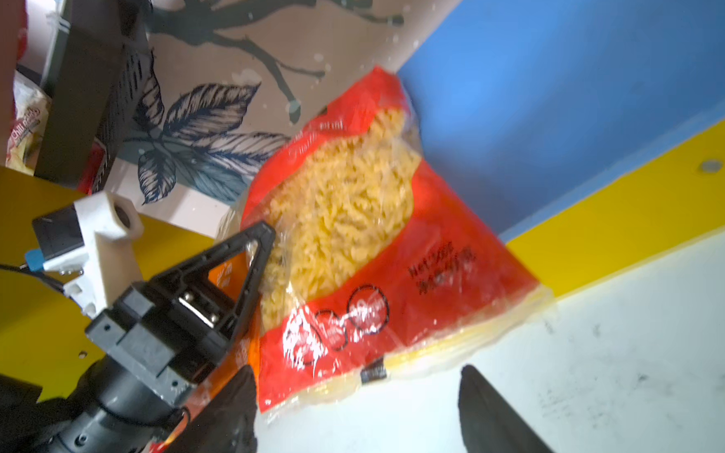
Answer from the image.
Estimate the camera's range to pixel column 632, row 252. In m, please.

0.21

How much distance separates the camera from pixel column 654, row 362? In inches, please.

8

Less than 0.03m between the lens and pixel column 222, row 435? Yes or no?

no

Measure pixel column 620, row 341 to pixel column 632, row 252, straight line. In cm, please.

6

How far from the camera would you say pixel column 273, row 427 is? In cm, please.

45

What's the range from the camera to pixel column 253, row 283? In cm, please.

19

